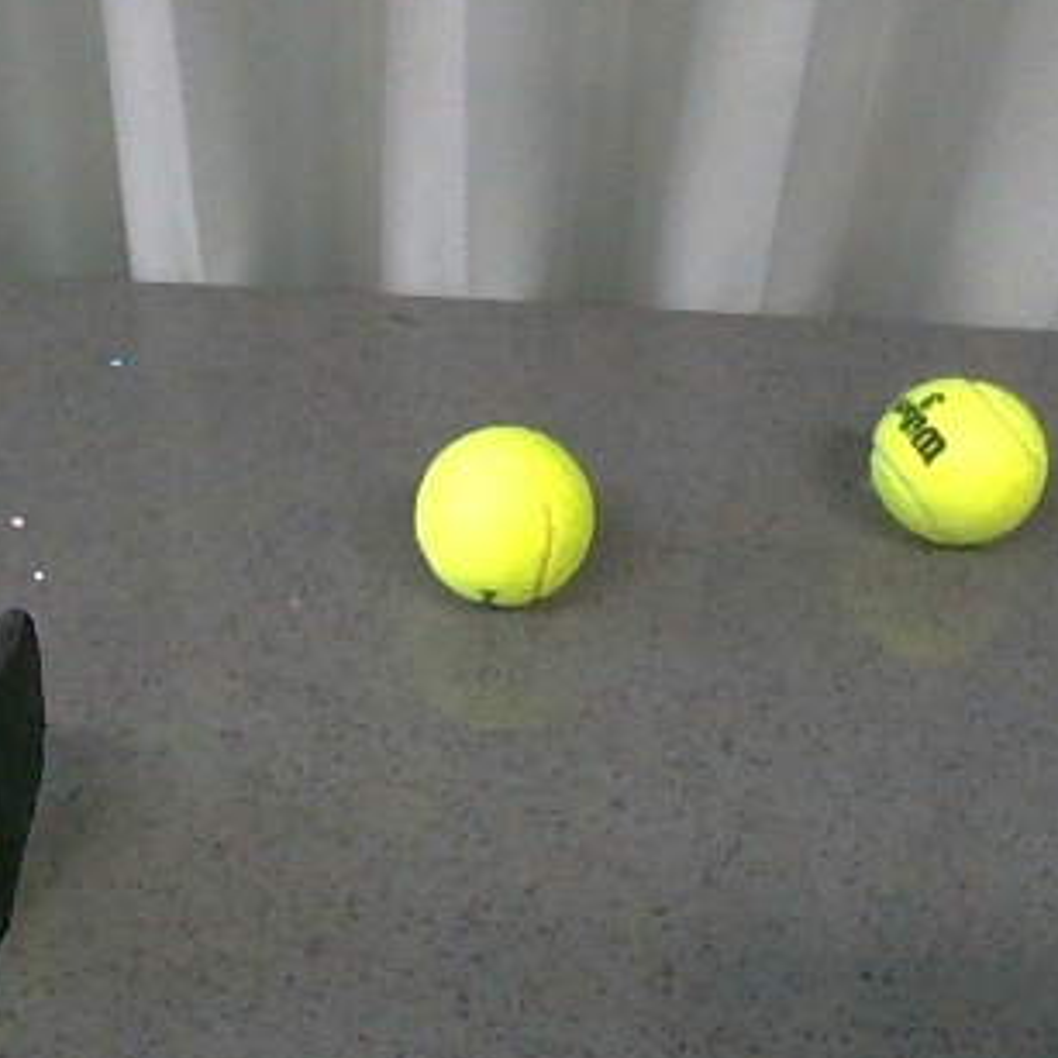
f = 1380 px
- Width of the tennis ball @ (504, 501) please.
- About 6.7 centimetres across.
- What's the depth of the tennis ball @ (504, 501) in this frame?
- 49.7 centimetres.
